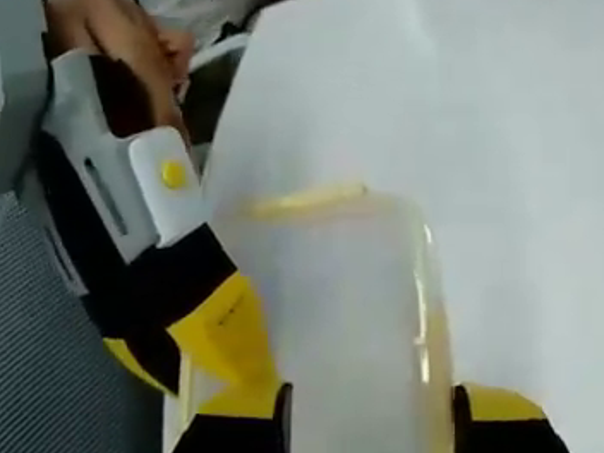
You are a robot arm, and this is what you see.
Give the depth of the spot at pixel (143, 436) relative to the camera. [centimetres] 24.3 centimetres
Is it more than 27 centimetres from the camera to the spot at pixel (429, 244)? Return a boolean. false
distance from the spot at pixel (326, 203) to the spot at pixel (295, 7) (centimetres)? 32.8 centimetres
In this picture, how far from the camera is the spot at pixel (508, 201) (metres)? 0.195 metres
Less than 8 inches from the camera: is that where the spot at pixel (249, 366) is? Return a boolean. true
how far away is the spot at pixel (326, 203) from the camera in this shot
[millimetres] 250 millimetres
